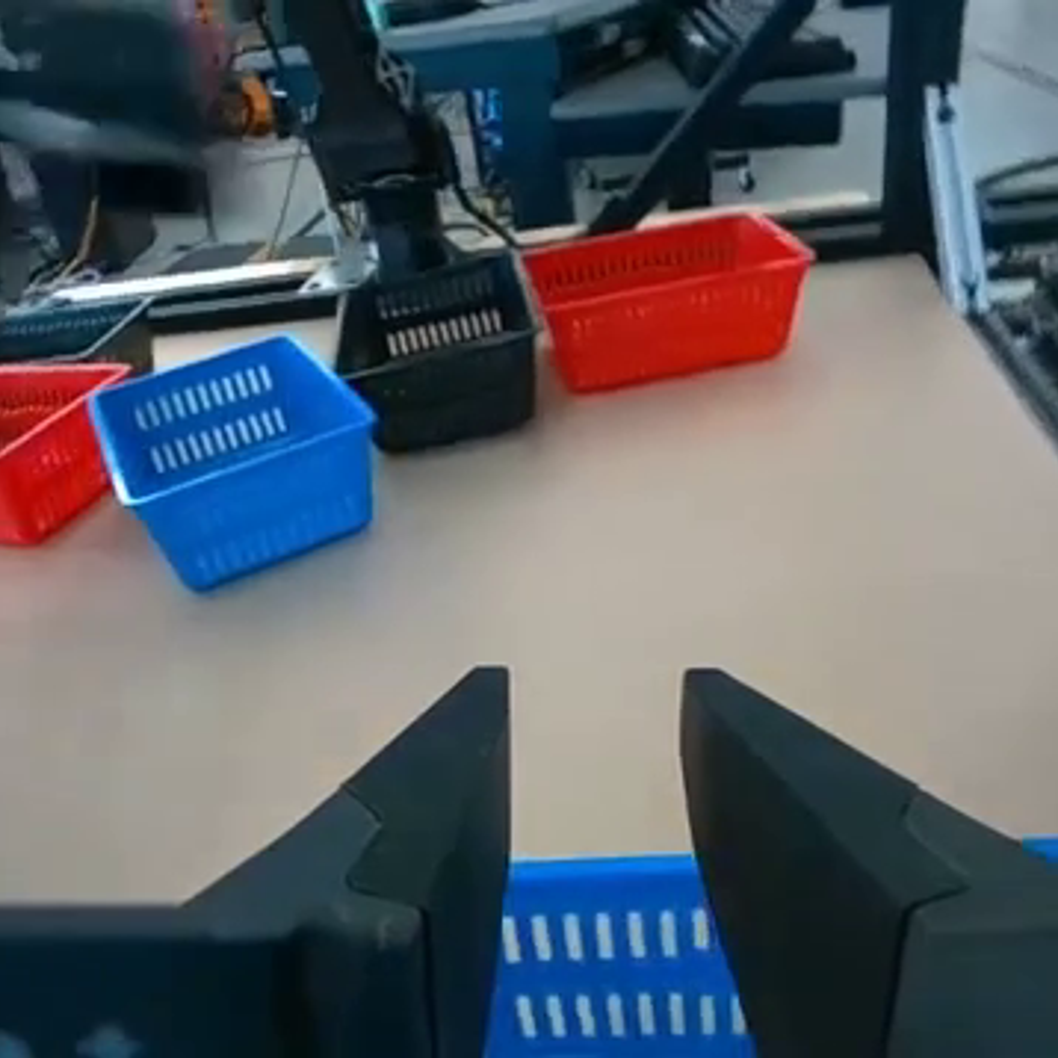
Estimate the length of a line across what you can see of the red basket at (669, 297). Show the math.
True size ≈ 14.5 cm
Edge pixels: (546, 323), (805, 274)
Apparent size = √((805 − 546)² + (323 − 274)²) = 264 px
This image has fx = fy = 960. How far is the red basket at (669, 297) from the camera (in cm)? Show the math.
Depth = focal length × true size / apparent size = 960 × 14.5 / 264 = 52.7 cm
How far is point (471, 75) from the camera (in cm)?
107.3
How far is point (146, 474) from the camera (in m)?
0.519
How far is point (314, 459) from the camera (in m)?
0.419
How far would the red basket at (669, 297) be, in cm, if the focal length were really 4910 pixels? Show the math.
Depth = focal length × true size / apparent size = 4910 × 14.5 / 264 = 269.7 cm
